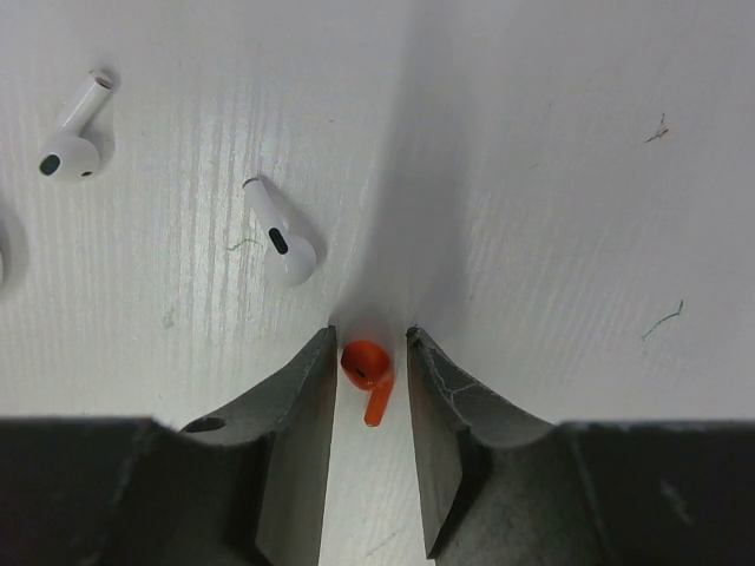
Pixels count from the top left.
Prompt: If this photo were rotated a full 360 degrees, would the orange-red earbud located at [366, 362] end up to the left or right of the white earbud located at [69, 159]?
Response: Right.

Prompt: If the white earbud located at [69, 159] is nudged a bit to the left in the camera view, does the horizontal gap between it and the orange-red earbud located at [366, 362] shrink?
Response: No.

